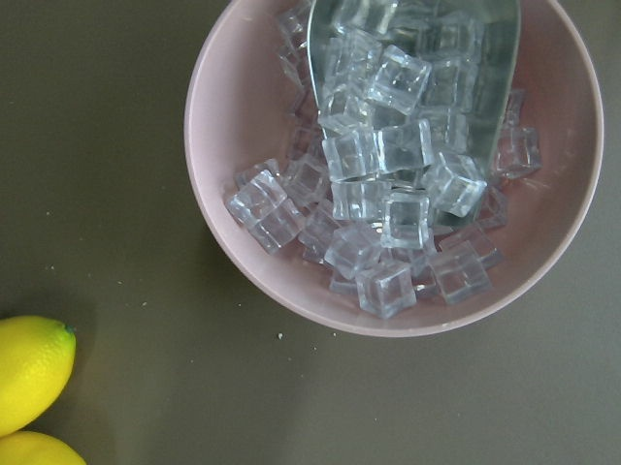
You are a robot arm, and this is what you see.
In this image, the surface at (x=165, y=229) is behind the surface at (x=295, y=44) by roughly 6 cm.
A straight line from the surface at (x=69, y=180) to the surface at (x=67, y=218) would be 3 cm long.
As far as I can tell, the surface at (x=152, y=248) is 32 cm from the camera.
The real-world distance between the surface at (x=101, y=450) and the surface at (x=165, y=229) is approximately 16 cm.
As far as I can tell, the surface at (x=67, y=218) is 33 cm from the camera.
